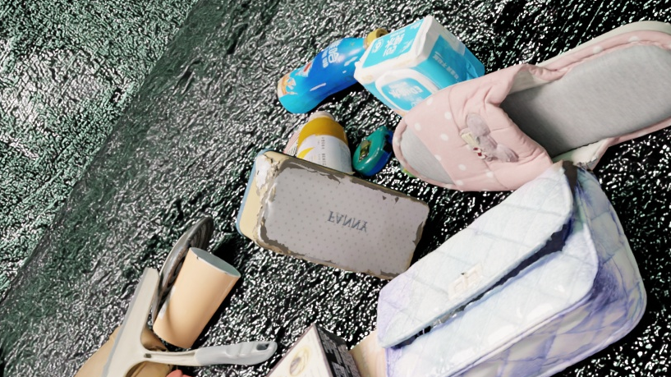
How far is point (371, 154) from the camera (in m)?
0.879
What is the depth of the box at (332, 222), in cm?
69.9
